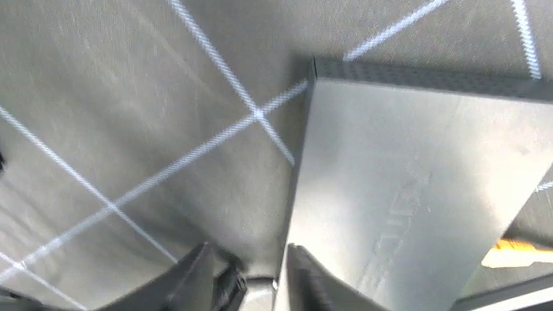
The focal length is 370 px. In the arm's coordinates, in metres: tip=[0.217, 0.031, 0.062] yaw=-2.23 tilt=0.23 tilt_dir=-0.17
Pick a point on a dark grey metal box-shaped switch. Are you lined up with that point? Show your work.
Dark grey metal box-shaped switch: pixel (420, 163)
Spot straight below the gripper: (261, 178)
Gap right in the picture ≈ 0.068 m
Gap up in the picture ≈ 0.028 m
Picture right, in the arm's axes = (cos(yaw), sin(yaw)) = (cos(-2.23), sin(-2.23)) = (-0.612, -0.790)
Picture up, in the arm's axes = (-sin(yaw), cos(yaw)) = (0.790, -0.612)
Move = gap right * picture right + gap up * picture up = 0.068 * (-0.612, -0.790) + 0.028 * (0.790, -0.612) = (-0.019, -0.071) m
Goal = tip + move = (0.217, 0.031) + (-0.019, -0.071) = (0.198, -0.040) m
Length of the move = sqrt((-0.019)^2 + (-0.071)^2) = 0.073 m
Lined up (within 0.02 m)? 0.073 >= 0.02, so no
